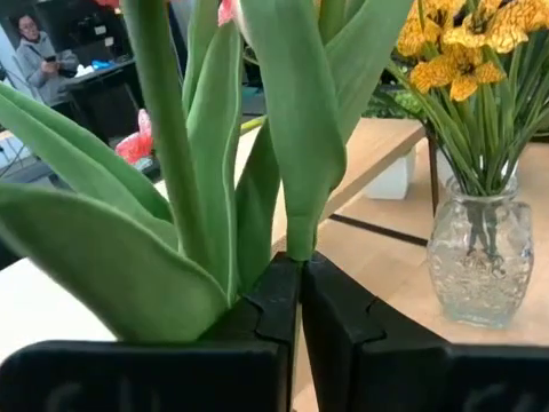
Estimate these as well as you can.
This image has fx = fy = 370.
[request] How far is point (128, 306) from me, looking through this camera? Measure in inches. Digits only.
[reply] 2.8
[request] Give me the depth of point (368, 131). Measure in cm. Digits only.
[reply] 36.2
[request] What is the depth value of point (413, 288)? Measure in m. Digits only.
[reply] 0.380
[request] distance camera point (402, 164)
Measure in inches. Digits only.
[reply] 19.0
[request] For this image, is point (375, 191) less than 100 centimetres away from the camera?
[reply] Yes.
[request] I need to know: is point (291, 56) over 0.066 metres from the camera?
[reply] Yes.
